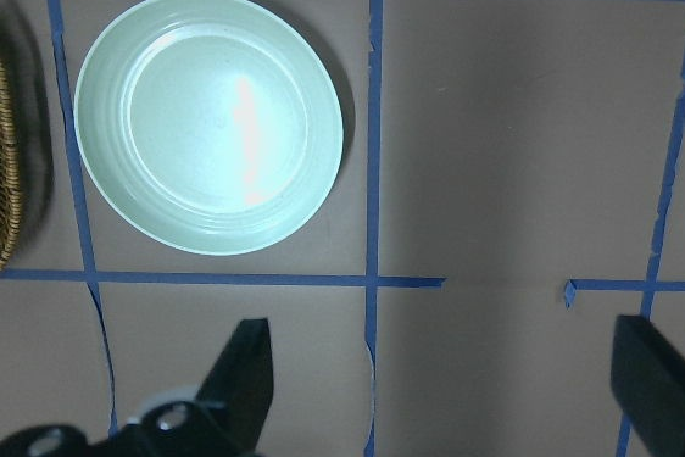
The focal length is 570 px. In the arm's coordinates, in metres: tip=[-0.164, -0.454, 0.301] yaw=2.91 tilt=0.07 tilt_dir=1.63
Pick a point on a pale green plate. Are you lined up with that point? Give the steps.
Pale green plate: pixel (206, 121)
Where the gripper would land: (414, 137)
Offset right in the picture: about -0.160 m
Offset up in the picture: about 0.018 m
Picture right, in the arm's axes = (cos(yaw), sin(yaw)) = (cos(2.91), sin(2.91)) = (-0.973, 0.230)
Picture up, in the arm's axes = (-sin(yaw), cos(yaw)) = (-0.230, -0.973)
Move = offset right * picture right + offset up * picture up = -0.160 * (-0.973, 0.230) + 0.018 * (-0.230, -0.973) = (0.152, -0.054) m
Target = tip + move = (-0.164, -0.454) + (0.152, -0.054) = (-0.012, -0.508) m
Length of the move = sqrt(0.152^2 + (-0.054)^2) = 0.161 m
Lined up (within 0.02 m)? 0.161 >= 0.02, so no
